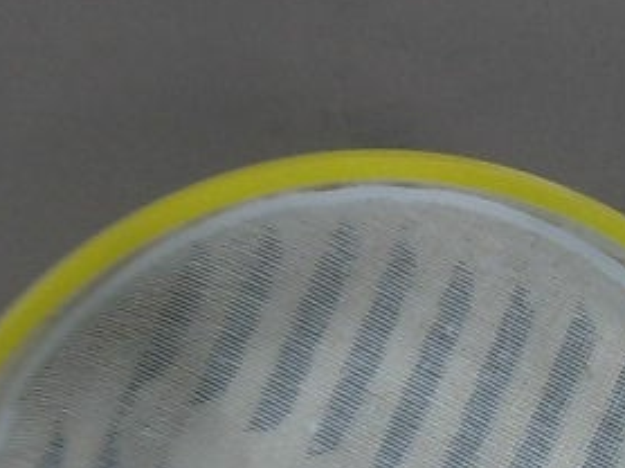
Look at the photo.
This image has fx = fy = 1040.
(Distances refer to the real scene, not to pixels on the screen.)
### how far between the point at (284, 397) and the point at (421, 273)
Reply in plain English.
distance from the point at (284, 397) to the point at (421, 273) is roughly 45 mm

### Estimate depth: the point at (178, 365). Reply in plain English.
In this image, the depth of the point at (178, 365) is roughly 255 mm.

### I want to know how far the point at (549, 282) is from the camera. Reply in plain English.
In this image, the depth of the point at (549, 282) is roughly 253 mm.

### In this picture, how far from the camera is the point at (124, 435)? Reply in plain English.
In camera coordinates, the point at (124, 435) has a depth of 253 mm.

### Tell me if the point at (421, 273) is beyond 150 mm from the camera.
yes

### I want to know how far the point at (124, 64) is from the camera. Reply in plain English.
Measured from the camera, the point at (124, 64) is 289 mm away.

